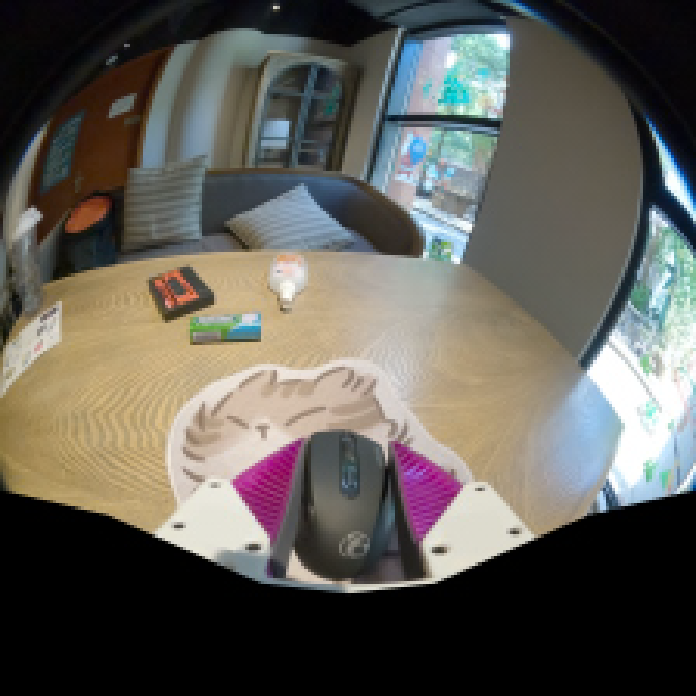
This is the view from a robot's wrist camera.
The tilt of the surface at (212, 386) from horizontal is 0 degrees.
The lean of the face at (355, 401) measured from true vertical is 89 degrees.
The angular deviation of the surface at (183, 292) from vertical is 89 degrees.
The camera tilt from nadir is 51 degrees.
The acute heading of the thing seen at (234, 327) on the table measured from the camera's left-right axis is 18 degrees.
